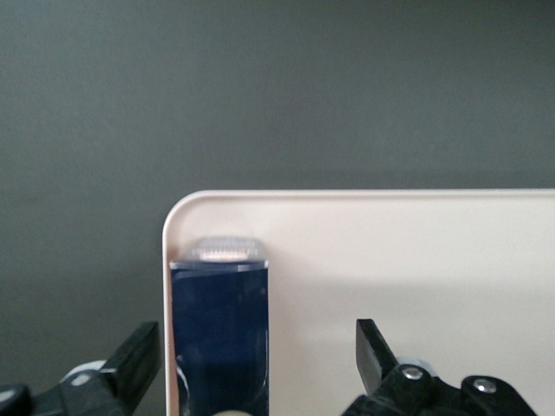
Operator: Which way is the tray near (416, 261) from the gripper, left or right?
Robot: right
Operator: Check: the cookie box near (218, 333) lies to the left of the end effector?
Robot: yes
Operator: What up/down adjustment of the end effector, in its own frame, centers it on the cookie box near (218, 333)?
Robot: 2 mm down
Operator: I need the approach-axis distance from the fingertips to the tray near (416, 261).
Robot: 122 mm
